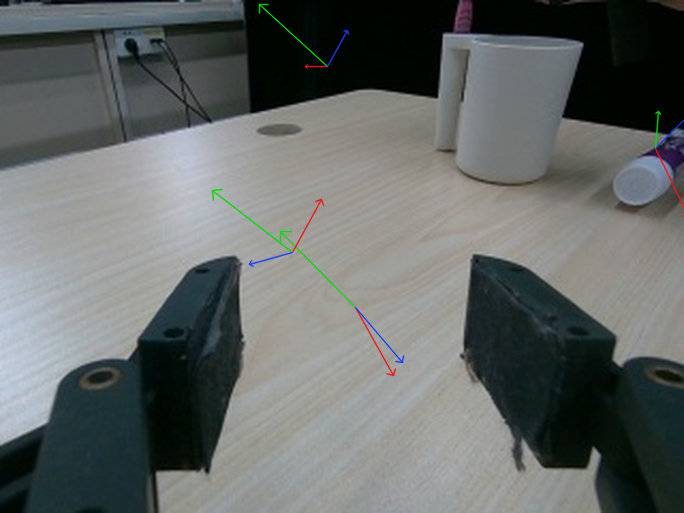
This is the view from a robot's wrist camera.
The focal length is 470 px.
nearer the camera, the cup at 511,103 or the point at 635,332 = the point at 635,332
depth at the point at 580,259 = 265 mm
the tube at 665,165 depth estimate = 305 mm
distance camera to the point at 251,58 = 1406 mm
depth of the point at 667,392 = 64 mm
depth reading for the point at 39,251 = 260 mm
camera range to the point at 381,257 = 261 mm
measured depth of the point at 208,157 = 415 mm
